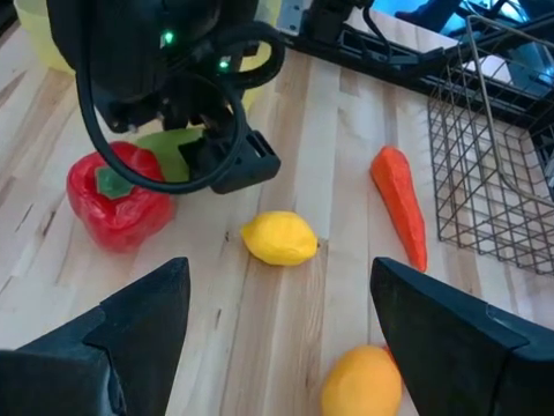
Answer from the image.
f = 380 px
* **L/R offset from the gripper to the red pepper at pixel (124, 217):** Left by 99 mm
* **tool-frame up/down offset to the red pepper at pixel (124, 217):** Down by 40 mm
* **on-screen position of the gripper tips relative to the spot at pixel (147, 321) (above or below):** Above
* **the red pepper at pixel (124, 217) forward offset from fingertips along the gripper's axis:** 155 mm
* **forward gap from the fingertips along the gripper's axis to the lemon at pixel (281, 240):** 199 mm
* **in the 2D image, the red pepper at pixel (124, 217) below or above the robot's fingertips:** Above
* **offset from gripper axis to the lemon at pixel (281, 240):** Right by 18 mm and down by 78 mm
